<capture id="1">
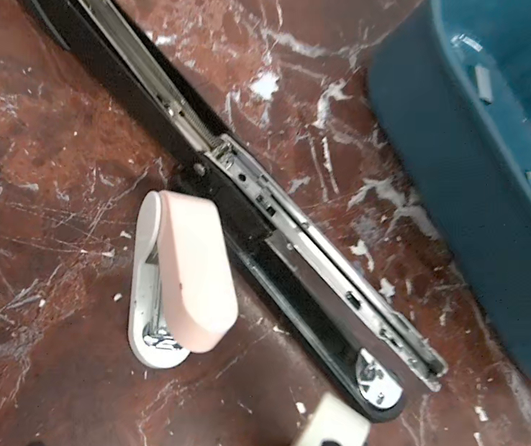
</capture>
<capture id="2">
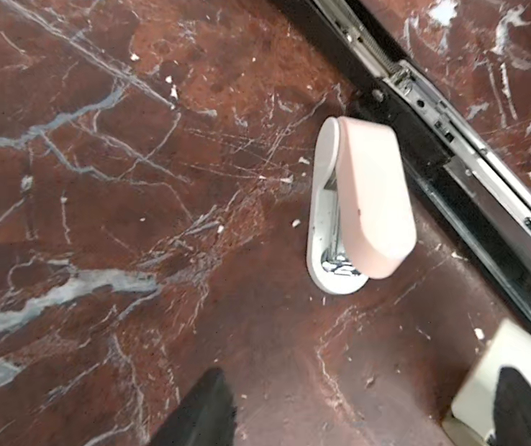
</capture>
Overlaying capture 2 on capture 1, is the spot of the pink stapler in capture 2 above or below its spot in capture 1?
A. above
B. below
A.
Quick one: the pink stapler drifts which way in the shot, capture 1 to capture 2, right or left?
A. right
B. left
A.
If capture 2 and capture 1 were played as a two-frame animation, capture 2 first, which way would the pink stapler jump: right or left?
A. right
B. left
B.
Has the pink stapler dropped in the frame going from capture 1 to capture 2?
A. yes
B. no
B.
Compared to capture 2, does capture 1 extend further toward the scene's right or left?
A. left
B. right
B.
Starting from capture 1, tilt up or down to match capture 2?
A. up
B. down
B.
